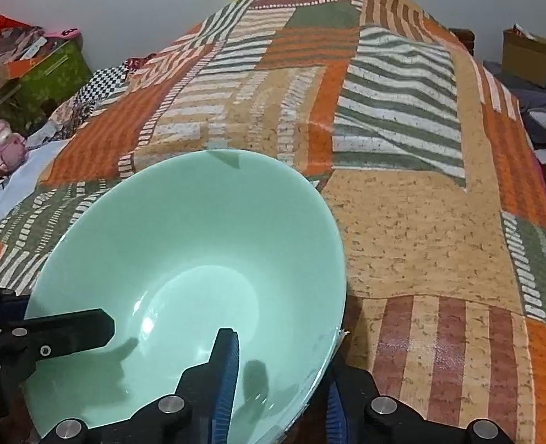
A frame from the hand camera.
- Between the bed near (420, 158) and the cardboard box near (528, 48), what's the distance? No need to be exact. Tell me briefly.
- The distance of the bed near (420, 158) from the cardboard box near (528, 48) is about 117cm.
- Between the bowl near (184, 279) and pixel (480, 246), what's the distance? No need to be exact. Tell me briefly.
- The distance of the bowl near (184, 279) from pixel (480, 246) is about 16cm.
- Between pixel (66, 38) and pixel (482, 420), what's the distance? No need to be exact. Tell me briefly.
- The distance of pixel (66, 38) from pixel (482, 420) is about 203cm.
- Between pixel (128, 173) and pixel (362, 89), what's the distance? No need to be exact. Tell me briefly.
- The distance of pixel (128, 173) from pixel (362, 89) is about 25cm.
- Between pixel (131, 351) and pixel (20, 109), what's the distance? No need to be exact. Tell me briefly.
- The distance of pixel (131, 351) from pixel (20, 109) is about 173cm.
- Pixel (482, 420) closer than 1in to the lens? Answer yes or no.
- no
